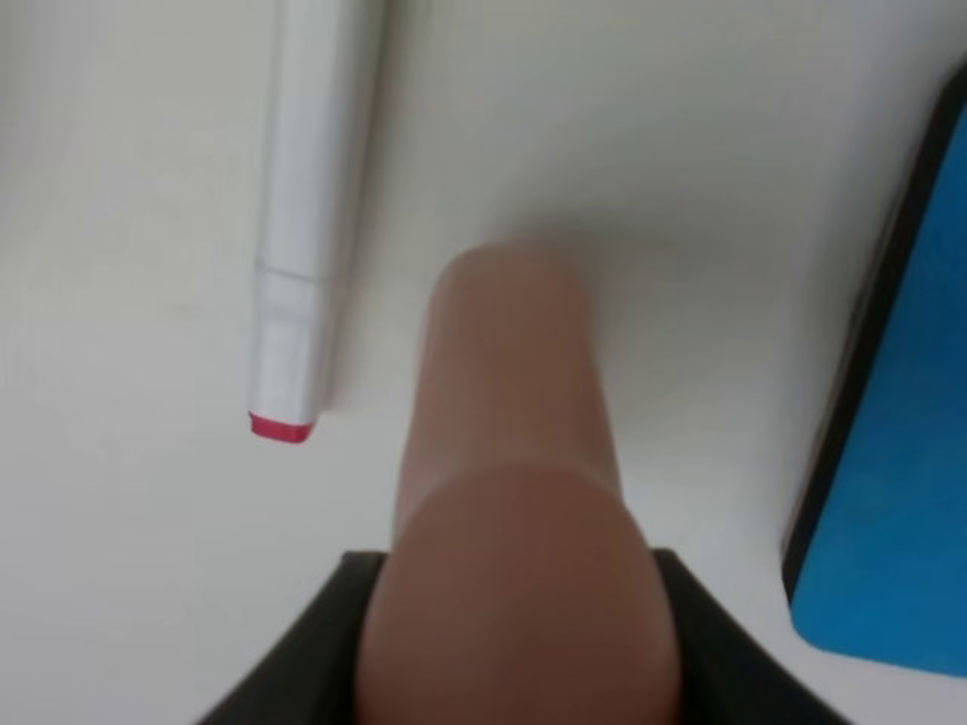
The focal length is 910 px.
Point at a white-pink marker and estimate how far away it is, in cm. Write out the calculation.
Location: (330, 38)
Edge pixels: (265, 214), (354, 223)
Size in the image = √((354 − 265)² + (223 − 214)²) = 89 px
Real size ≈ 1.5 cm
Distance = focal length × real size / size in the image = 910 × 1.5 / 89 = 15.3 cm
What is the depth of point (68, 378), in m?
0.194
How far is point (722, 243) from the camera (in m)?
0.159
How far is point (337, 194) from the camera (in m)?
0.155
